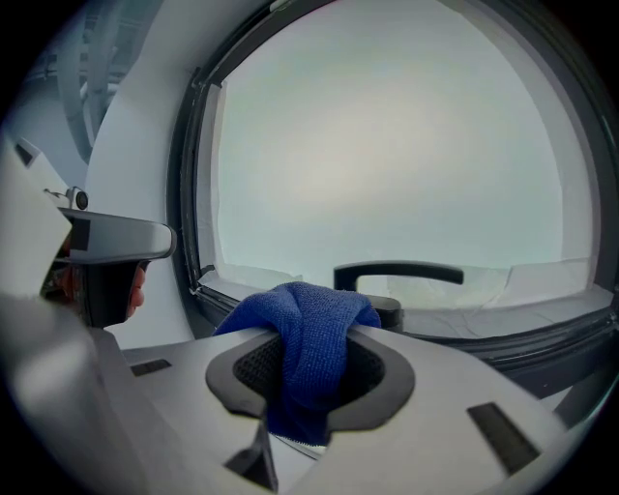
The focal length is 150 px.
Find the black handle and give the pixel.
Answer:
[397,274]

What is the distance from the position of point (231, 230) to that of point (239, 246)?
46 millimetres

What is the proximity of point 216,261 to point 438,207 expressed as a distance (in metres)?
0.49

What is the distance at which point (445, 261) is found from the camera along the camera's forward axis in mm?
125

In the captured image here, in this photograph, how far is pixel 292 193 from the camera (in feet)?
0.71

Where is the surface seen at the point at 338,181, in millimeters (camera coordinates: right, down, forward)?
(37, -85, 177)

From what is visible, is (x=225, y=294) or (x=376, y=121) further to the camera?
(x=225, y=294)

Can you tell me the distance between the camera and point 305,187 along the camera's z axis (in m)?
0.20

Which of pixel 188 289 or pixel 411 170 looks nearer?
pixel 411 170

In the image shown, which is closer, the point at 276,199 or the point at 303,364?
the point at 303,364

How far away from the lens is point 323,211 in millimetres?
194

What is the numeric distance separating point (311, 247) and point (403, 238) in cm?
12.0

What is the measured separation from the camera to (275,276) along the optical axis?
25.8 cm

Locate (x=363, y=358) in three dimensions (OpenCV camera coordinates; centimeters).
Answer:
(2.8, 5.9, 6.5)

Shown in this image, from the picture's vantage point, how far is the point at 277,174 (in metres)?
0.23

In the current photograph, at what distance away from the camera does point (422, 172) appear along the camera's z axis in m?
0.13

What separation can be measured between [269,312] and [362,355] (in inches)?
2.39

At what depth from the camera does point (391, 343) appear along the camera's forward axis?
0.06m
